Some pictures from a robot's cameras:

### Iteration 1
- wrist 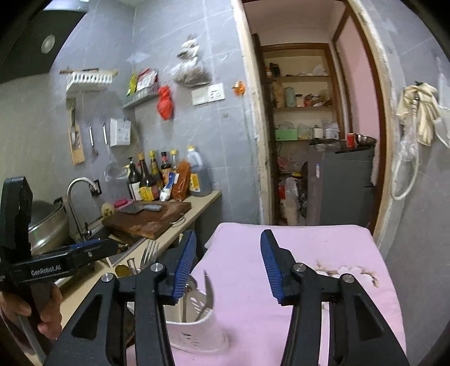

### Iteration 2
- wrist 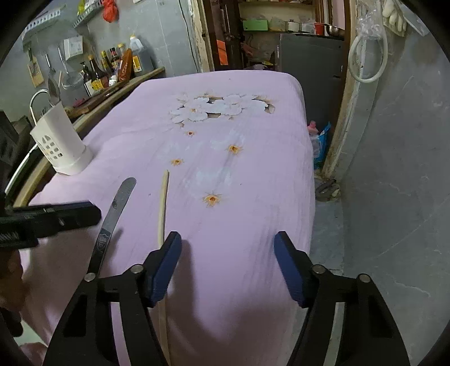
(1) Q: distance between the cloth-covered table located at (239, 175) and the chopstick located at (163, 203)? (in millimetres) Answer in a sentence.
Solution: In the real scene, the cloth-covered table located at (239, 175) and the chopstick located at (163, 203) are separated by 77 mm, point to point.
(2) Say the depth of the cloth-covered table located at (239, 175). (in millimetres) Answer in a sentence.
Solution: The cloth-covered table located at (239, 175) has a depth from the camera of 163 mm.
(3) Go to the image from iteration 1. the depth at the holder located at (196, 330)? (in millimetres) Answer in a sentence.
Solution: The distance between the lens and the holder located at (196, 330) is 153 mm.
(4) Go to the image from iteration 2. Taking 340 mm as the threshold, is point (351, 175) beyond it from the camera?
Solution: yep
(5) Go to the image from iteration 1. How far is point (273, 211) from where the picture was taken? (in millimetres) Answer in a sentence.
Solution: Looking through the camera, point (273, 211) is about 945 mm away.
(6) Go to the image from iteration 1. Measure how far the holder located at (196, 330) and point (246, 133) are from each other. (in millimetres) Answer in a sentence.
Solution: The 3D distance between the holder located at (196, 330) and point (246, 133) comes to 777 mm.
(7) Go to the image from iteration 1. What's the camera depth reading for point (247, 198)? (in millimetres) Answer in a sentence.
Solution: From where the picture was taken, point (247, 198) is about 898 mm away.
